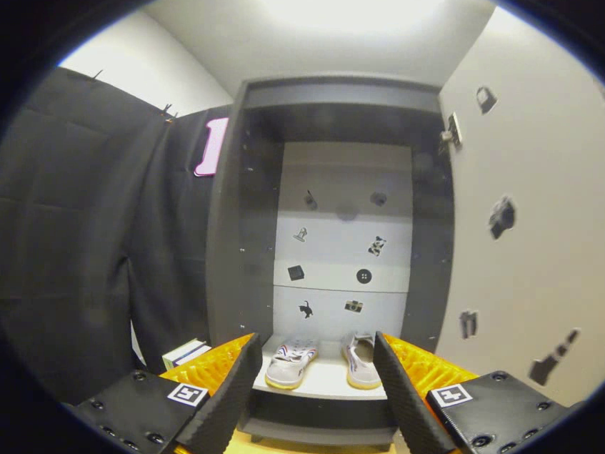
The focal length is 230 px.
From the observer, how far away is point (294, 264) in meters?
0.59

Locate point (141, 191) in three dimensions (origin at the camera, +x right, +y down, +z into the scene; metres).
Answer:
(-0.653, -0.176, 0.779)

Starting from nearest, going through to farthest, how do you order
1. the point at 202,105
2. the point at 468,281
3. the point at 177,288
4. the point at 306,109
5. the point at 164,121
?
the point at 468,281
the point at 306,109
the point at 177,288
the point at 164,121
the point at 202,105

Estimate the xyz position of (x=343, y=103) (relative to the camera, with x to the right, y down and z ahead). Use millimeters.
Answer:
(67, -260, 367)

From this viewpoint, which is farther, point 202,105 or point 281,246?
point 202,105

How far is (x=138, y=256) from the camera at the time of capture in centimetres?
72.6

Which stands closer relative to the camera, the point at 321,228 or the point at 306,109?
the point at 306,109

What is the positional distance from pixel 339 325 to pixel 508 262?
0.47m

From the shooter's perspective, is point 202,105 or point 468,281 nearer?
point 468,281

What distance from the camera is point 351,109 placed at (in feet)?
1.27

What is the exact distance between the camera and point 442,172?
354mm

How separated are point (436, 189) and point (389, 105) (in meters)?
0.20

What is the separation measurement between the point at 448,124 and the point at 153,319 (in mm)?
1045

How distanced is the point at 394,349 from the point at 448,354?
0.24 metres

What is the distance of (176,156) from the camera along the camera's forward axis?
0.81 meters

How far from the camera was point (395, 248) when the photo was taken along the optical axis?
1.808 ft

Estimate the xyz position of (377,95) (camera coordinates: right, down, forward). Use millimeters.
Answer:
(126, -276, 343)

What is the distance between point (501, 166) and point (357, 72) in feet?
1.04

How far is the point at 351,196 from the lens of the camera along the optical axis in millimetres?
593

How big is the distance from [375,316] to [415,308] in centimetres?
12.5

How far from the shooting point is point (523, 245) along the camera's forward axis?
14.6 cm

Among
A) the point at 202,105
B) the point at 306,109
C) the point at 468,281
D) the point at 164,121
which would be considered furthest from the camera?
the point at 202,105

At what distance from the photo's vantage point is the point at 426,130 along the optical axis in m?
0.41
